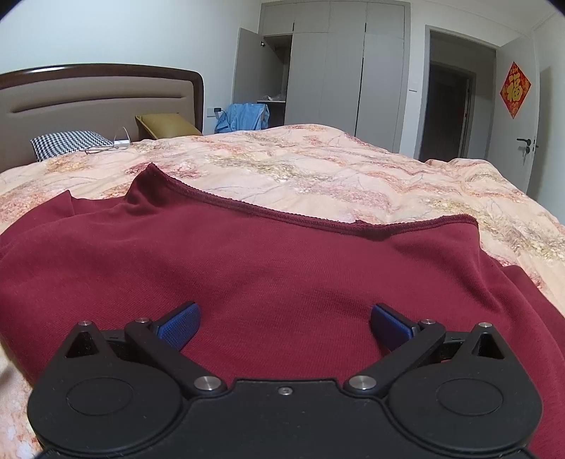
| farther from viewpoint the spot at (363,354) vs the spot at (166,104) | the spot at (166,104) |
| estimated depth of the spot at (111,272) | 15.3 cm |
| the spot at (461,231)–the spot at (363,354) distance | 16.8 cm |
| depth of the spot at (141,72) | 134.7 cm |
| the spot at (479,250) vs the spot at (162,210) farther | the spot at (162,210) |
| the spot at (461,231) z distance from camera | 20.6 cm |
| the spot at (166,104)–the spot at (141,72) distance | 33.4 cm |
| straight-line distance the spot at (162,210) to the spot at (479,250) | 31.7 cm |
